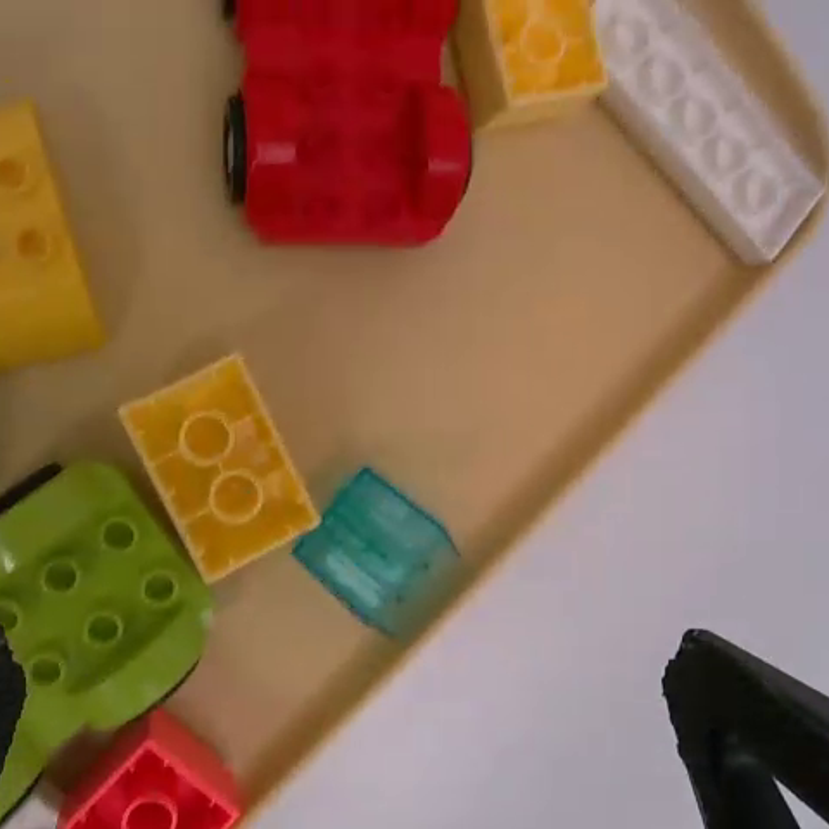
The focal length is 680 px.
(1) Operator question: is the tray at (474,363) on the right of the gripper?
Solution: Yes
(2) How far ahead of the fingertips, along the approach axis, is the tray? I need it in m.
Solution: 0.120m
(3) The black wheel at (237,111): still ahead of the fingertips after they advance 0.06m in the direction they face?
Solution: Yes
